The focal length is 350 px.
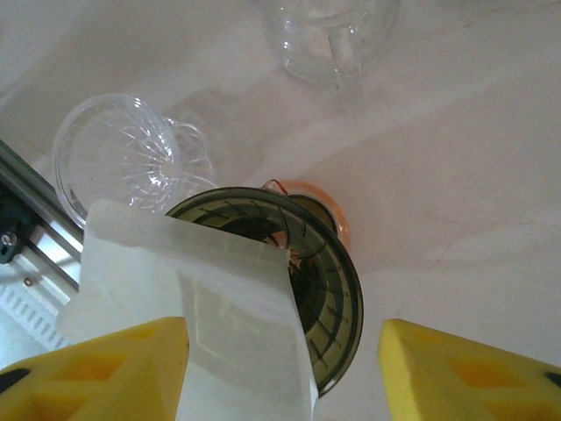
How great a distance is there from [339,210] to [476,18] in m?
0.18

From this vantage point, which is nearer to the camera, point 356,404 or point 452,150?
point 452,150

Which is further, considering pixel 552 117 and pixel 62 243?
pixel 62 243

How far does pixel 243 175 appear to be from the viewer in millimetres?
315

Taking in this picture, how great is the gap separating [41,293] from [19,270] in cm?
3.6

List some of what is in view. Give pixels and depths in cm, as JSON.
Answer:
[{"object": "dark dripper", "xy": [331, 289], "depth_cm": 16.0}]

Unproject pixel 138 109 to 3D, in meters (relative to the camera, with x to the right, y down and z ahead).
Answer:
(-0.134, -0.096, 0.325)

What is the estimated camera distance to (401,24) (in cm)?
27.6

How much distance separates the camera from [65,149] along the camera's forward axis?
34.7 centimetres

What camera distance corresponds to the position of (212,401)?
0.455 ft

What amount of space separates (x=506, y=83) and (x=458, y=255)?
0.14 meters

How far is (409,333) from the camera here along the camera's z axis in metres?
0.08

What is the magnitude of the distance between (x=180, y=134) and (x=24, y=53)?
0.617ft

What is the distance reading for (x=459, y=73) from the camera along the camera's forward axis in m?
0.27

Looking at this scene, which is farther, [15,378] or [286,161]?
[286,161]

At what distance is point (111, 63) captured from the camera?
1.076ft

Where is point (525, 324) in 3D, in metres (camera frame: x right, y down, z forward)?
(0.205, 0.095, 0.283)

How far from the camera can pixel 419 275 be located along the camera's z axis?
29.6 cm
